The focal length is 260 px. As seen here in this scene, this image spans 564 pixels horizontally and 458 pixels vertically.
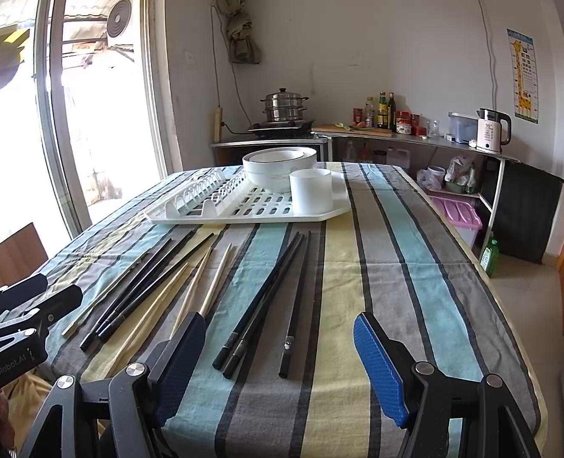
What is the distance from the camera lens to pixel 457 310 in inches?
8.50

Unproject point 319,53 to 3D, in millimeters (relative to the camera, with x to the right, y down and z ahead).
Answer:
(267, -1240, 1521)

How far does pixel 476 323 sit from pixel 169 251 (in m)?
0.397

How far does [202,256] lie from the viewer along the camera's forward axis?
0.345 metres

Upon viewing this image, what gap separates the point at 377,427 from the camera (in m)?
0.129

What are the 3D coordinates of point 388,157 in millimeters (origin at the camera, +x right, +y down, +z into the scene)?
(685, -469, 1551)

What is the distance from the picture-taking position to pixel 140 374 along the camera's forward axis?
0.063m

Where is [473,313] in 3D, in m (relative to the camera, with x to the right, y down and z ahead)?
(0.200, 0.083, 0.207)

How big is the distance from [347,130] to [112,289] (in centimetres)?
132.7

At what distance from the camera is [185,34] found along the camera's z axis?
115.8 cm

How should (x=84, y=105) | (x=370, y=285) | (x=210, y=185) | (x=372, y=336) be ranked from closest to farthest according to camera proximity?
(x=372, y=336) < (x=370, y=285) < (x=210, y=185) < (x=84, y=105)

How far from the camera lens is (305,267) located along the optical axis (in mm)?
308

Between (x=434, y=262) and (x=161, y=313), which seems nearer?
(x=161, y=313)

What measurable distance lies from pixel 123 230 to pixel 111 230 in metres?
0.042

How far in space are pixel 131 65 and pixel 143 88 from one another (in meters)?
1.504

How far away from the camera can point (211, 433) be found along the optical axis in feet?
0.436

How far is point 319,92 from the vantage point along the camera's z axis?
1650 millimetres

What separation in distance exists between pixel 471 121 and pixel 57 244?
2.275 m

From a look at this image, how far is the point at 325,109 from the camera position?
168.7 cm

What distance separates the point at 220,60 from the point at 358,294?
1.803m

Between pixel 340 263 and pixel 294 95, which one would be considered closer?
pixel 340 263

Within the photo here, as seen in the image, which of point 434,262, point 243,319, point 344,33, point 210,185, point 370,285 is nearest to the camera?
point 243,319

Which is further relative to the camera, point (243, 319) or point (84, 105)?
point (84, 105)
